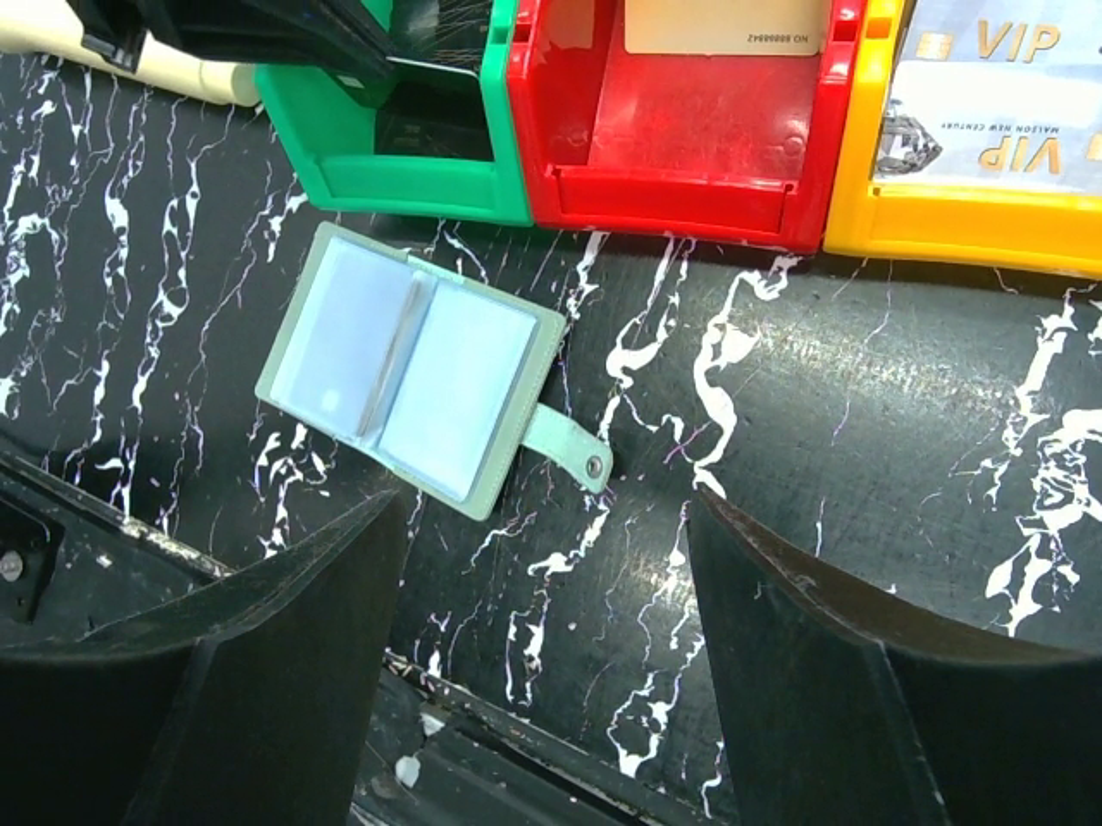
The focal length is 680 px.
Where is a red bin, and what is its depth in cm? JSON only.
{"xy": [682, 145], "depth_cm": 30.4}
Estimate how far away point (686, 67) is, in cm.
30.5
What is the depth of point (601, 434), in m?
0.32
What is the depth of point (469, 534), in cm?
33.6
